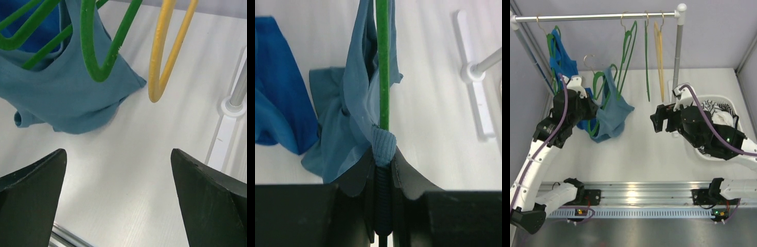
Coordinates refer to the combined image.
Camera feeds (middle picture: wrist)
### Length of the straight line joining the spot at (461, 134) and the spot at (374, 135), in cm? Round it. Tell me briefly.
44 cm or so.

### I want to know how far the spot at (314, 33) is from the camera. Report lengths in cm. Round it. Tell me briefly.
Estimated at 47 cm.

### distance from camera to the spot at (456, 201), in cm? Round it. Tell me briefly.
About 3 cm.

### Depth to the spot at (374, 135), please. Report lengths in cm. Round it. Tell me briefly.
11 cm from the camera.

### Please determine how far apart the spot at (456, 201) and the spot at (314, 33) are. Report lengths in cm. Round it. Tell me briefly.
Straight line: 52 cm.

